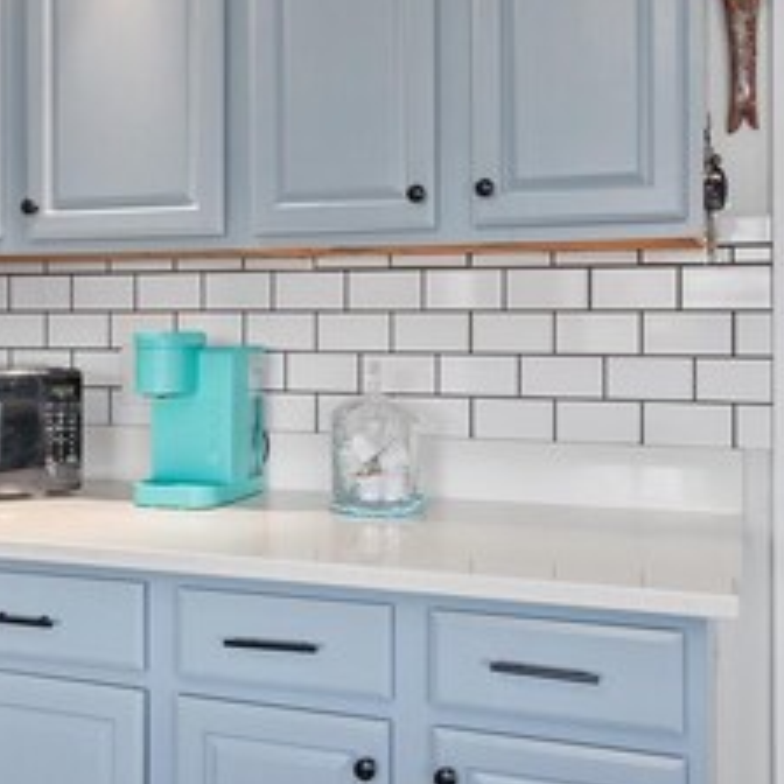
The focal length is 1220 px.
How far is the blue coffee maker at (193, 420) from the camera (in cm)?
237.5
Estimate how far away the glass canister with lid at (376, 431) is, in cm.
225.2
